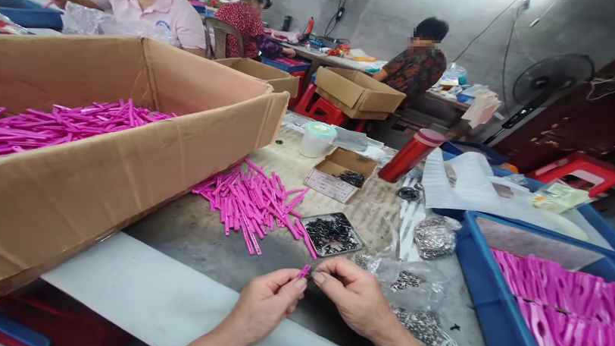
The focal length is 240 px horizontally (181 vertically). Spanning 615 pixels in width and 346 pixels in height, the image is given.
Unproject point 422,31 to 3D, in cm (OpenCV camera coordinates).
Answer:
(75.5, -124.1, 163.3)

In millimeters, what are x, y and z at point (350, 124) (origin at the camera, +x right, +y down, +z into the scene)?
(397, -596, 2242)

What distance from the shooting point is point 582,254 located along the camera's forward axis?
52.0 cm

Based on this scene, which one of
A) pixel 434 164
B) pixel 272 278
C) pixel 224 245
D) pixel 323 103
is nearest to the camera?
pixel 272 278

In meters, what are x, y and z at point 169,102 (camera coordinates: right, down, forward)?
(-0.330, -0.222, 0.541)

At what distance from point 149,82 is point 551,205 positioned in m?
1.14

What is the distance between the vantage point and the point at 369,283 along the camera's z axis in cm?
25.8

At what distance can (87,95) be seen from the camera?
1.403 ft

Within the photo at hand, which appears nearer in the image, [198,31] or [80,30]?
[80,30]

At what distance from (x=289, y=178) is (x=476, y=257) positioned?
1.305ft

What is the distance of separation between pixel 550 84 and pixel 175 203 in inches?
98.99

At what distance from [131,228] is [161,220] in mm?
42

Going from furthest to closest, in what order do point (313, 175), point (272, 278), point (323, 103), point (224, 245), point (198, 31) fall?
point (323, 103)
point (198, 31)
point (313, 175)
point (224, 245)
point (272, 278)

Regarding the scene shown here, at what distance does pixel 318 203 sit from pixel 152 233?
31.1 cm

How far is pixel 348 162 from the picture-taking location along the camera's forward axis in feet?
2.08

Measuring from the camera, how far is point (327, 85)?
1491mm

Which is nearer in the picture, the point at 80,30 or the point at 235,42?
the point at 80,30

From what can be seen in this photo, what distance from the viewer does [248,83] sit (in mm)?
418

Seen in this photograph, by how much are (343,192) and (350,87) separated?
110.0 cm

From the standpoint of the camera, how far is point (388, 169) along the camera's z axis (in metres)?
0.64

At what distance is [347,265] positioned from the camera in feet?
0.90

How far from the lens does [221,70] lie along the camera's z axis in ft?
1.39

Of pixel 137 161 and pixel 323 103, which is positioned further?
pixel 323 103
